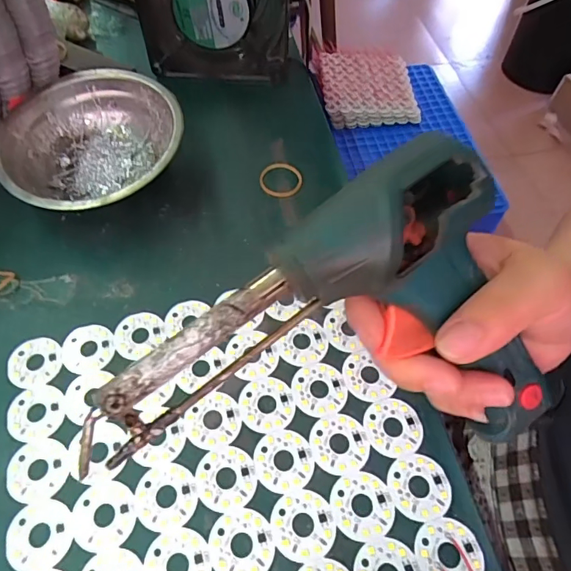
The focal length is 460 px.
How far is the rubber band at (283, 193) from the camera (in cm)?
34.6
